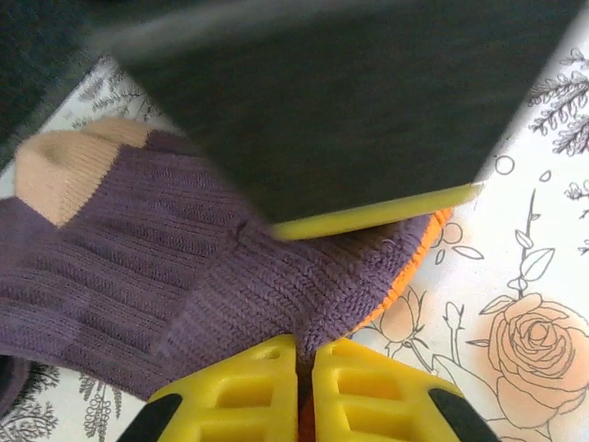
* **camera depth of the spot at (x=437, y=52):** 4.3 centimetres.
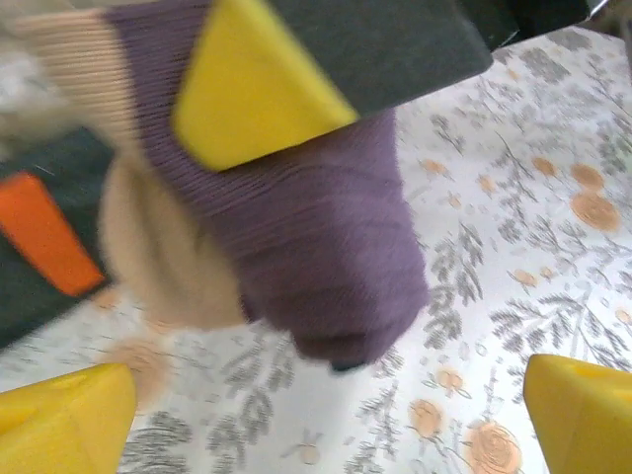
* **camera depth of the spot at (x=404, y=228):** 10.2 centimetres.
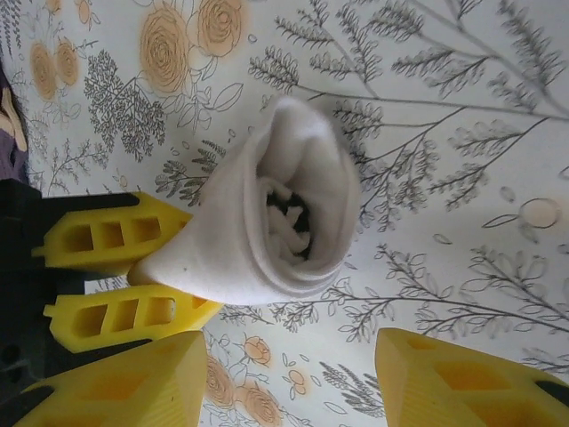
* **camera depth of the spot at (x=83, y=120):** 23.7 centimetres.
